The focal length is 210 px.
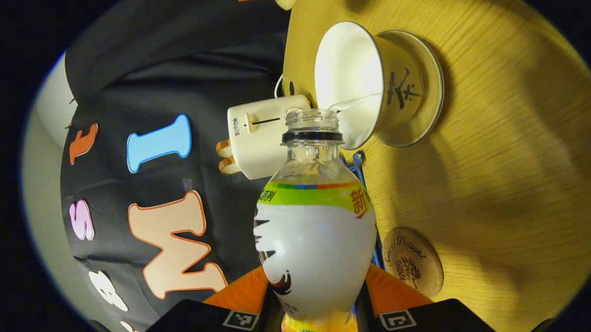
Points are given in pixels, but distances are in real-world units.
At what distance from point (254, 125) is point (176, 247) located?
52.1 cm

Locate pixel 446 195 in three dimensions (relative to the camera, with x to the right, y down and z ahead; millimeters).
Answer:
(113, 24, 121)

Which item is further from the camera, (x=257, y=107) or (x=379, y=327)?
(x=257, y=107)

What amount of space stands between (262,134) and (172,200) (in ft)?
1.568

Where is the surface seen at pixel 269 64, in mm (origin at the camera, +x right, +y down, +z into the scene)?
(-137, -535, 834)

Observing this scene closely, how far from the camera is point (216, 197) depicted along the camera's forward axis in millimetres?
622

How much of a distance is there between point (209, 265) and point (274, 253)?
616 mm

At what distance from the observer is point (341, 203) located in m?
0.072

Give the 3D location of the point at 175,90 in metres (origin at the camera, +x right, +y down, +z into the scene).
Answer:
(-0.529, -0.372, 0.709)

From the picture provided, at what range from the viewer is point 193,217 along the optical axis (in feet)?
1.910

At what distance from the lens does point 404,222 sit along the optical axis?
176 mm

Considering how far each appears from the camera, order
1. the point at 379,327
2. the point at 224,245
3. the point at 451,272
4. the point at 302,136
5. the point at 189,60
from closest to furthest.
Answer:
the point at 379,327 < the point at 302,136 < the point at 451,272 < the point at 224,245 < the point at 189,60

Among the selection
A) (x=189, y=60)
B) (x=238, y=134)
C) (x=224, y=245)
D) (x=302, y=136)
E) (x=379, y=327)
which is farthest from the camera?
(x=189, y=60)

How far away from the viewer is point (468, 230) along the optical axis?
0.099 metres

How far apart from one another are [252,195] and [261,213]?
0.590 metres

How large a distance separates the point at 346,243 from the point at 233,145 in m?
0.314

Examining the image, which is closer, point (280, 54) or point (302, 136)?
point (302, 136)

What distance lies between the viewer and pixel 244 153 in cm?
35.2

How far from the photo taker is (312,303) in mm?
68

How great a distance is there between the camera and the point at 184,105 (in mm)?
698

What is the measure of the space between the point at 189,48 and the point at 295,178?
3.853 ft

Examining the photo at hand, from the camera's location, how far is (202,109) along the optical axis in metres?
0.697
